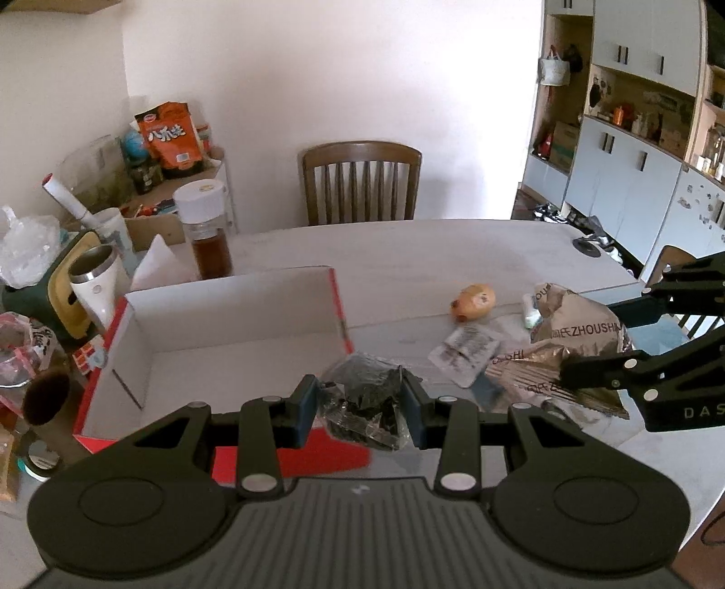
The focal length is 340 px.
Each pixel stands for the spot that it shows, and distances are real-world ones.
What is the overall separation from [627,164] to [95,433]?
2.789m

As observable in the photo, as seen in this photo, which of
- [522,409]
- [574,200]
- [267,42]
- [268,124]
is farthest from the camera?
[574,200]

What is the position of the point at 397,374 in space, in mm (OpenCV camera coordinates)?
(17, 33, 150)

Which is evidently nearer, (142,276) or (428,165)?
(142,276)

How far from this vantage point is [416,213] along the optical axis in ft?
4.707

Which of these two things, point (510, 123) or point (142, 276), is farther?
point (510, 123)

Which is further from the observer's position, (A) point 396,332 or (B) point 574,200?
(B) point 574,200

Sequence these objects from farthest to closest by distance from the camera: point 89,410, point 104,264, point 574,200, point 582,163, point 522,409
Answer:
point 574,200 → point 582,163 → point 104,264 → point 89,410 → point 522,409

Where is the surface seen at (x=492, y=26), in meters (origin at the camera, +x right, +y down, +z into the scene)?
(0.524, -1.077, 0.929)

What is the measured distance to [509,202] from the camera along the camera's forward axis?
58.89 inches

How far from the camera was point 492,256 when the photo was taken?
636 millimetres

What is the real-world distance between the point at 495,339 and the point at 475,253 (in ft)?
0.796

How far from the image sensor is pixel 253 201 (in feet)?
4.102

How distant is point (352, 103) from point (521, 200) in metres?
2.229

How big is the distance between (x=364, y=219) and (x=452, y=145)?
19.14 inches

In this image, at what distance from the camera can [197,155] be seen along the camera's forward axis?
910mm

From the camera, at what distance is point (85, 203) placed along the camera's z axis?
1.852 ft

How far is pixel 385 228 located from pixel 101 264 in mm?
538

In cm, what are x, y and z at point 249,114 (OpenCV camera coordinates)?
(-38.7, -66.3, 103.3)

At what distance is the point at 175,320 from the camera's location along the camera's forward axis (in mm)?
398

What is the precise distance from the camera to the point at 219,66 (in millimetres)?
888

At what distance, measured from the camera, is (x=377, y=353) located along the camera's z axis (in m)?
0.443

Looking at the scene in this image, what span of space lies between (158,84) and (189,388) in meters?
1.107
